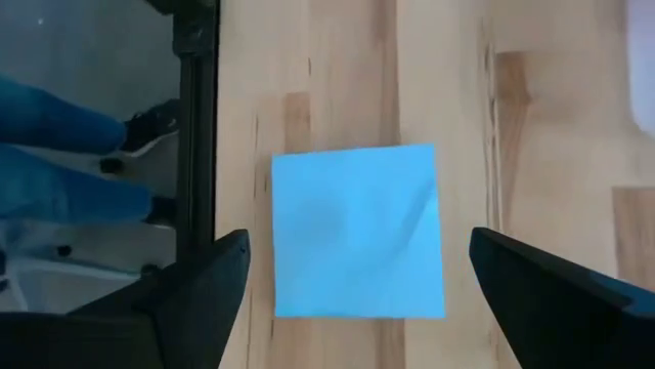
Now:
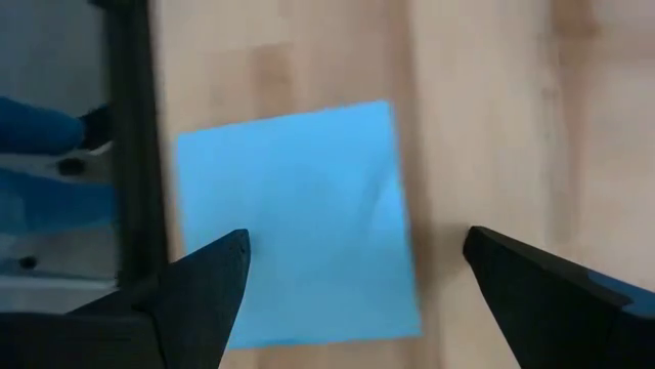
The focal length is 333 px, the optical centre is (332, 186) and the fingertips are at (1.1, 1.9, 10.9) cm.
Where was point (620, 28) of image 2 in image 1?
[549, 98]
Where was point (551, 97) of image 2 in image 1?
[494, 143]
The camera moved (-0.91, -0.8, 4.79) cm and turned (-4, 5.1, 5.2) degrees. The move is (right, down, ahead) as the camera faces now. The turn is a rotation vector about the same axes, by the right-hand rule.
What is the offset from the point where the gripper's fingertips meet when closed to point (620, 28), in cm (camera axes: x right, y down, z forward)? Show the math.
Same point in image 1: (549, 98)
Lens distortion: small
Corrected for the turn = (549, 98) rotated by (4, -5.1, -5.2) degrees = (504, 60)
Shift in x = 504 − 620 = -116 px
Pixels from centre = 504 − 332 = 172 px
Depth = (focal length × move right − pixels from centre × move ahead) ÷ shift = (333 × (-0.91) − 172 × 4.79) ÷ (-116) = (-303.03 − 823.88) ÷ (-116) = -1126.91 ÷ (-116) = 9.7 cm
Right of the camera ≈ 8.6 cm
Down from the camera ≈ -4.7 cm
Offset = (right, down, depth) − fingertips = (8.6, -4.7, 9.7) − (1.1, 1.9, 10.9) = (7.5, -6.6, -1.2) cm
Would closing now pinch that exact spot? no
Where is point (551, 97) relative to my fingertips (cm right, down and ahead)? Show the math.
Same point in image 1: (494, 143)
Lens distortion: small
Corrected for the turn = (494, 143) rotated by (4, -5.1, -5.2) degrees = (455, 108)
Shift in x = 455 − 551 = -96 px
Pixels from centre = 455 − 332 = 123 px
Depth = (focal length × move right − pixels from centre × move ahead) ÷ shift = (333 × (-0.91) − 123 × 4.79) ÷ (-96) = (-303.03 − 589.17) ÷ (-96) = -892.2 ÷ (-96) = 9.3 cm
Right of the camera = (x − centre x) × depth ÷ focal length = (551 − 332) × 9.3 ÷ 333 = 6.1 cm
Down from the camera = (y − centre y) × depth ÷ focal length = (97 − 186) × 9.3 ÷ 333 = -2.5 cm
Offset = (right, down, depth) − fingertips = (6.1, -2.5, 9.3) − (1.1, 1.9, 10.9) = (5.0, -4.4, -1.6) cm
Would closing now pinch that exact spot? no
